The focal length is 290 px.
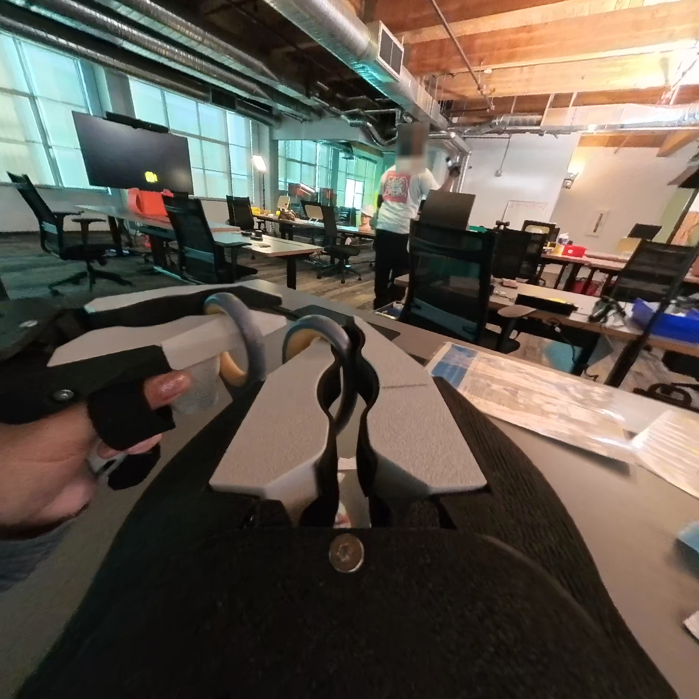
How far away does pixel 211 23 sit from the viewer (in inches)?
161.25

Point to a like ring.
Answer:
(318, 327)

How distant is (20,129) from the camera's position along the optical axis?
184.92 inches

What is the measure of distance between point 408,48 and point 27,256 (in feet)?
21.031

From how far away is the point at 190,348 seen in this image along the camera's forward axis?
5.41 inches

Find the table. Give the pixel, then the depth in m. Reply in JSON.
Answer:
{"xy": [615, 535], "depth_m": 0.268}

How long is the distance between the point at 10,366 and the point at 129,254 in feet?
18.816

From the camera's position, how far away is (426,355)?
0.560 meters

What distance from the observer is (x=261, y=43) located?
4696 millimetres

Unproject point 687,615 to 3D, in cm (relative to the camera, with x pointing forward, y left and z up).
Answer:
(21.6, -25.0, -19.6)

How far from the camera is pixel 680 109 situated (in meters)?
4.386

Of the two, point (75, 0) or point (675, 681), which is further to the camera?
point (75, 0)

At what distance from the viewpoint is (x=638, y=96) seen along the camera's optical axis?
4.751 meters

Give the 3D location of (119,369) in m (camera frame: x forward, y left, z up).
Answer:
(0.123, 0.096, -0.008)

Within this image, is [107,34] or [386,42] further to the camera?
[107,34]

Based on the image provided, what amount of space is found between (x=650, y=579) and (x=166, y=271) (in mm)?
4574

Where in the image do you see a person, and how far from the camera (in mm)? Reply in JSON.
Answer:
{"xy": [397, 226], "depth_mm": 2338}

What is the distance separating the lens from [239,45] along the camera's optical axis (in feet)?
14.669

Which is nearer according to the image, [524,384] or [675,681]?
[675,681]

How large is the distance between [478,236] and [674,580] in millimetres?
1080
